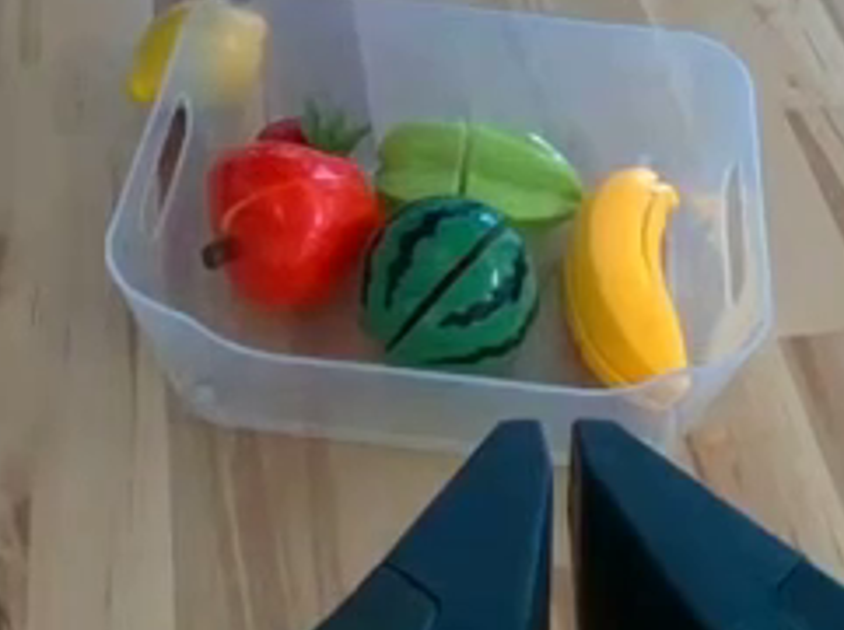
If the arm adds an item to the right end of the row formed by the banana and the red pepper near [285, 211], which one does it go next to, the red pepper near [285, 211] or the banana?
The banana
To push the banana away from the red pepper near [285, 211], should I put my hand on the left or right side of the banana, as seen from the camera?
Left
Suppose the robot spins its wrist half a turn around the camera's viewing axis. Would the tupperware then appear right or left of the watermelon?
Left
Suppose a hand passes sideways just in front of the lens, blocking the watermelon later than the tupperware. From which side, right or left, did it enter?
Right
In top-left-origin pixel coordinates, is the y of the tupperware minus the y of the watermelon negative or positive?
Negative
